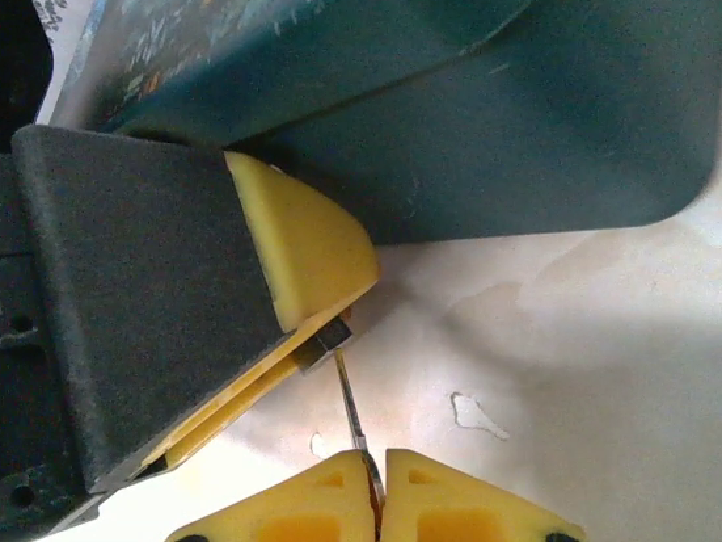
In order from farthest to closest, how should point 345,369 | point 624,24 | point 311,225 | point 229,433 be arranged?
point 229,433 > point 345,369 > point 311,225 > point 624,24

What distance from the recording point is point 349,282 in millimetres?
103

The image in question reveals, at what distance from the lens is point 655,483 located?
0.277ft

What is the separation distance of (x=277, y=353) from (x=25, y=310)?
4.0cm

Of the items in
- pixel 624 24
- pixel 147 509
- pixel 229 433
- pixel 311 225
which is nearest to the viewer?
pixel 624 24

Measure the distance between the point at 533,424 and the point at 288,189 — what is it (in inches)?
2.65

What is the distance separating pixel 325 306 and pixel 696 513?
0.069 m

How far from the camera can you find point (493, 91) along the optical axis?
0.224 ft

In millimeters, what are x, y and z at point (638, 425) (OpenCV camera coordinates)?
(49, 27, 89)

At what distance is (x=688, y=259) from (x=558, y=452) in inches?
1.69

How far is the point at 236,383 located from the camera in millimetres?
87

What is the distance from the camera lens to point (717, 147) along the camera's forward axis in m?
0.093

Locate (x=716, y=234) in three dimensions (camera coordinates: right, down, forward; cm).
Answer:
(6.3, -0.6, 8.9)

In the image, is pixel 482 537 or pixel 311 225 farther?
pixel 311 225

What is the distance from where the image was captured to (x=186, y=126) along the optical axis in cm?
9.2

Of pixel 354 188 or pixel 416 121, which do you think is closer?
pixel 416 121

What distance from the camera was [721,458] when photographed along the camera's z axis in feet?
0.260

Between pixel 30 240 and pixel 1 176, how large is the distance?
0.013 meters

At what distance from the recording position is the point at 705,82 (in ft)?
0.277

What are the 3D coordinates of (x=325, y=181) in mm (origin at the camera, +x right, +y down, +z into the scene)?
(-7, -19, 110)

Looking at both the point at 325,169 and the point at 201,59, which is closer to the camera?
the point at 201,59

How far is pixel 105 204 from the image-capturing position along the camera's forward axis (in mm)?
82

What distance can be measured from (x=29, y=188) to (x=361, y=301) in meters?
0.091
